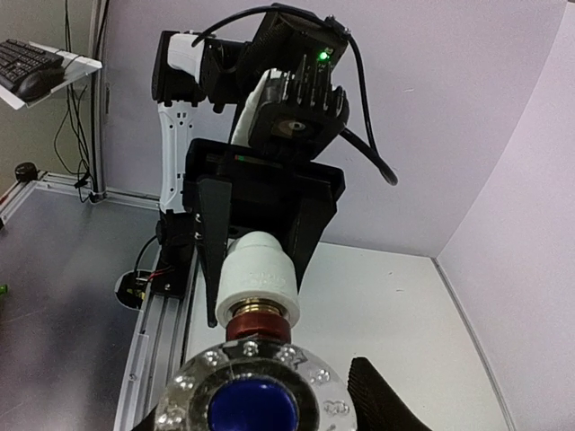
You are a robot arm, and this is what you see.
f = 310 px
By my estimate, the spot at [175, 241] is 54.7 cm from the camera.
The z-distance from the camera to the knob near [253, 395] is 6.9 cm.
The Euclidean distance from the spot at [211, 63] to the knob near [253, 395] measures 27.6 cm.
